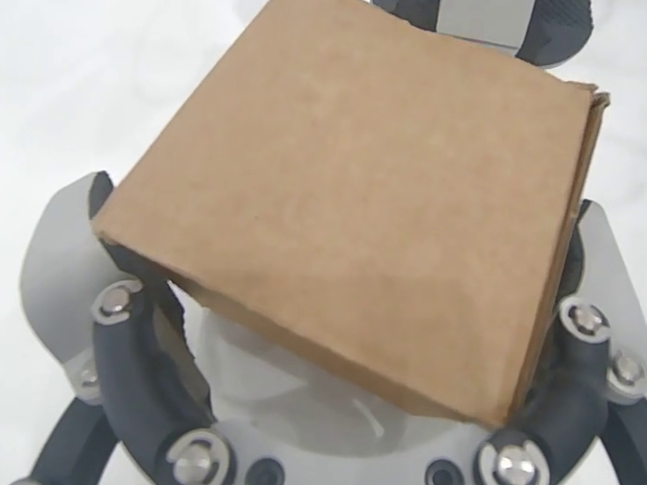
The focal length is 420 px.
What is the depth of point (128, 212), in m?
0.080
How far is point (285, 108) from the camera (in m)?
0.091
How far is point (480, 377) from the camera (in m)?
0.071
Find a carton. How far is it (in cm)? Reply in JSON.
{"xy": [359, 206], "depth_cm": 8.2}
